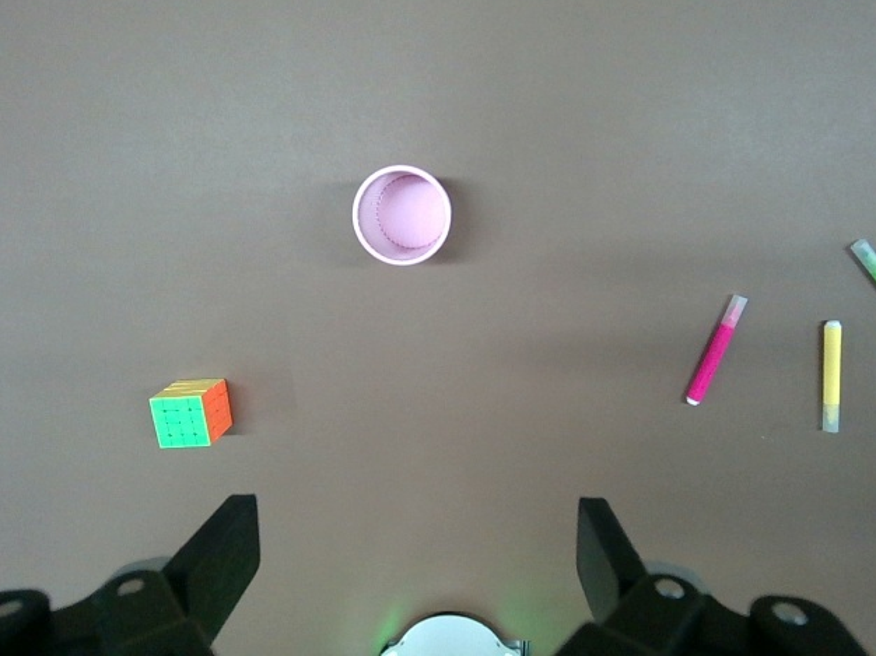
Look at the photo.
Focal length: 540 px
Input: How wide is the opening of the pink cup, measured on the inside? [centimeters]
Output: 8 cm
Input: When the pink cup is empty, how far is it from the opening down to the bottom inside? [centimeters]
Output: 9 cm
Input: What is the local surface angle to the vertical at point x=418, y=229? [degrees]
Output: 87°
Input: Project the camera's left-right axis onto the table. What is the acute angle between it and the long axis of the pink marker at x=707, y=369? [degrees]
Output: 71°
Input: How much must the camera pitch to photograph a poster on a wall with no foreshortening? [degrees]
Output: 76°
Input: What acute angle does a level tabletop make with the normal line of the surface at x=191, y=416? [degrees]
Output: 90°
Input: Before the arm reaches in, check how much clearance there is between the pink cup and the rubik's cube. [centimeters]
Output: 25 cm
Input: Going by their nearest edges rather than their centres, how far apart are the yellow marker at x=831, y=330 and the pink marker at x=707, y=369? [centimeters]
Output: 9 cm
